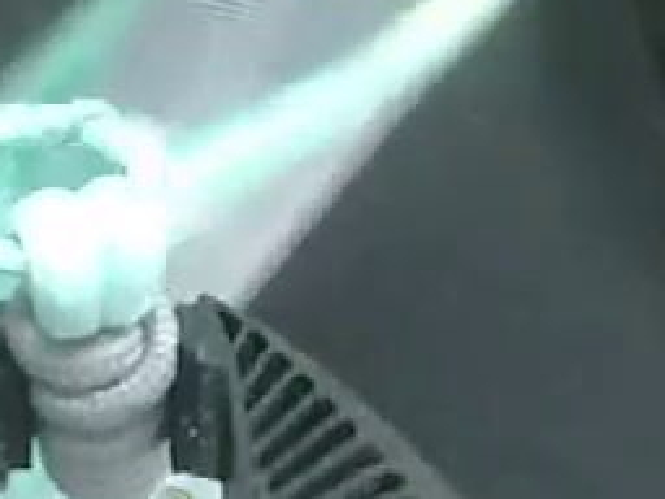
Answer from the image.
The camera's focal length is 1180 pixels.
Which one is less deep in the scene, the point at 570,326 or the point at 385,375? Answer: point at 385,375
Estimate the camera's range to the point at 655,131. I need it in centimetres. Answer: 54.9
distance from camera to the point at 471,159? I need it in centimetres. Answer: 46.8
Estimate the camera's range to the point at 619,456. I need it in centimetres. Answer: 47.2
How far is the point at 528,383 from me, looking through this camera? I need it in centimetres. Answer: 45.2
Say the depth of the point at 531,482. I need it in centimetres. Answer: 43.9
